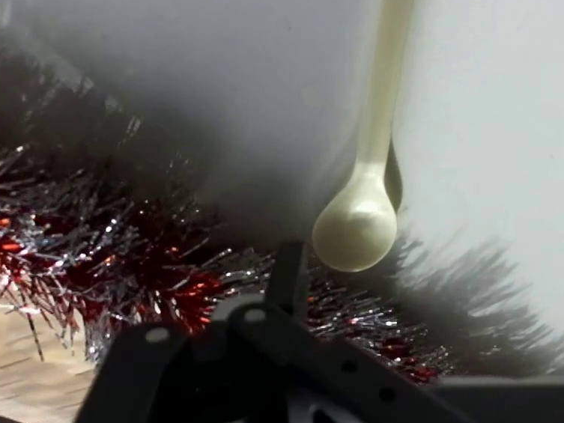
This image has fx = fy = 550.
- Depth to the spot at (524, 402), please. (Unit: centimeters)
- 8.8 centimeters.
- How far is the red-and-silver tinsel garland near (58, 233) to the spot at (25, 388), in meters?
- Around 0.179 meters.
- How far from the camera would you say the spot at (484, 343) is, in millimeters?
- I'd say 311 millimeters.
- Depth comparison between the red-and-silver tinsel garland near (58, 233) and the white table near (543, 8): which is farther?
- The red-and-silver tinsel garland is more distant.
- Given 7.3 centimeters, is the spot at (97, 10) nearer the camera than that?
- no
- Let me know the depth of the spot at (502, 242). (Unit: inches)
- Maybe 9.7 inches.
